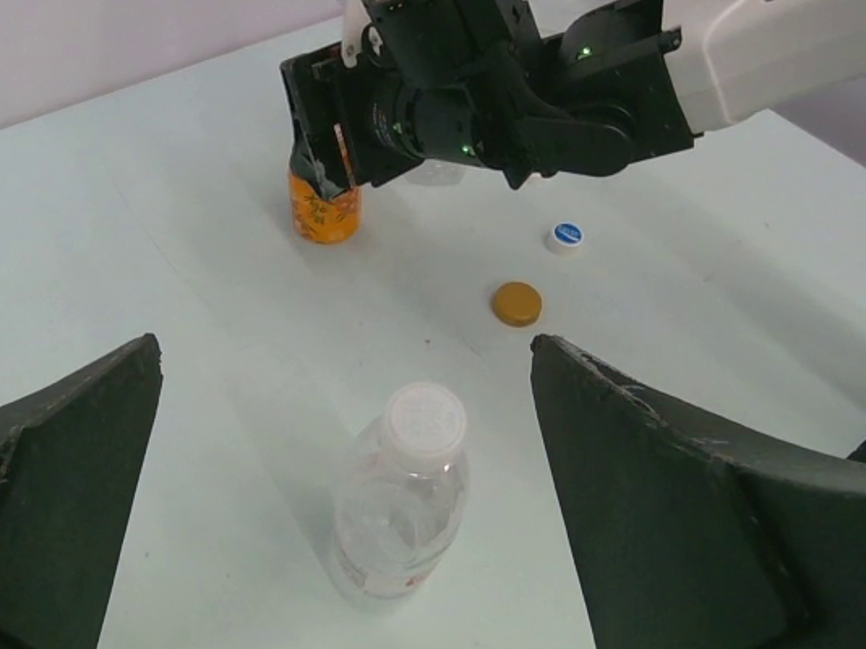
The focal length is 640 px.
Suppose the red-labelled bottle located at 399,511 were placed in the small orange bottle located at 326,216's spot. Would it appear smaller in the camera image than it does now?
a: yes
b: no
a
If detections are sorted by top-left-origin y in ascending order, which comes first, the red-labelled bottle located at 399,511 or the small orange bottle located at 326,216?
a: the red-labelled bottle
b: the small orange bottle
b
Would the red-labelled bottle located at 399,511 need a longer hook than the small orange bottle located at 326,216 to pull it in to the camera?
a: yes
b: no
b
